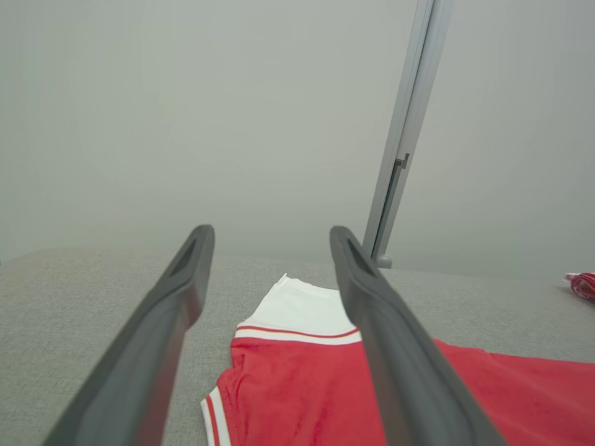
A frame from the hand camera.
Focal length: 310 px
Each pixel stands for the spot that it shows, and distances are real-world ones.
Input: Find the distance between point (320, 25) and point (543, 160). Roughly is fine.
Output: That's roughly 60 cm.
Input: Point (543, 160) and point (320, 25): which of them is farther from the lens?
Output: It would be point (543, 160).
Input: Compute the depth of point (349, 365) in camera coordinates. Roughly is fine.
Output: That's 28 cm.
Input: Say the depth of point (446, 259). Roughly is fine.
Output: 82 cm, roughly.
Input: the depth at point (121, 227)? Roughly is fine.
Output: Looks like 75 cm.
Input: How far is point (446, 259) away from point (349, 365)? Roughly is fine.
Output: About 64 cm, straight-line.
Input: How far off is point (464, 166) from point (54, 114)? Roughly is fine.
Output: My estimate is 95 cm.
Input: Please tell me the depth of point (54, 114) as seen from the camera. Roughly is fine.
Output: The depth is 64 cm.
